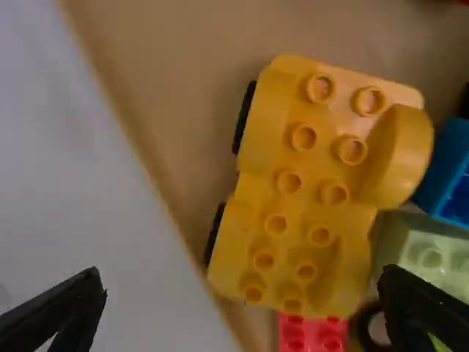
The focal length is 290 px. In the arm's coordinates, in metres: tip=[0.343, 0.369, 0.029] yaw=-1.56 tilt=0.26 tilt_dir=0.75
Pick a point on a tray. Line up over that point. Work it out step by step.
Tray: pixel (169, 43)
Going straight down, the gripper lands at: (251, 251)
Error right in the image: about -0.037 m
Error up in the image: about 0.082 m
Image right, in the arm's axes = (cos(yaw), sin(yaw)) = (cos(-1.56), sin(-1.56)) = (0.011, -1.000)
Image up, in the arm's axes = (-sin(yaw), cos(yaw)) = (1.000, 0.011)
Move = error right * image right + error up * image up = -0.037 * (0.011, -1.000) + 0.082 * (1.000, 0.011) = (0.082, 0.038) m
Goal = tip + move = (0.343, 0.369) + (0.082, 0.038) = (0.425, 0.407) m
Length of the move = sqrt(0.082^2 + 0.038^2) = 0.090 m
Lined up before moving (within 0.02 m)? 0.090 >= 0.02, so no
